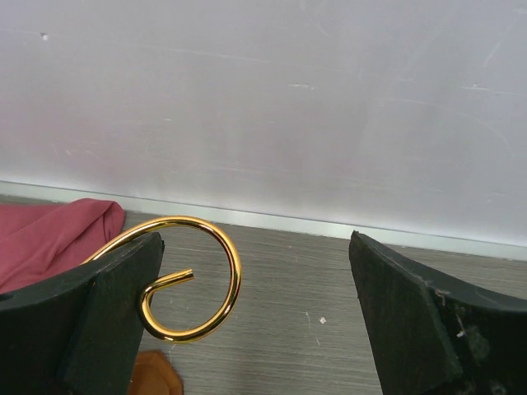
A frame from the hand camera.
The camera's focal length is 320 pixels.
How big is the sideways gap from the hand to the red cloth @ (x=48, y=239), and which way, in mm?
242 mm to the left to line up with the red cloth @ (x=48, y=239).
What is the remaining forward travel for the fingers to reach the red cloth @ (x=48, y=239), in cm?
It's 12.2 cm.
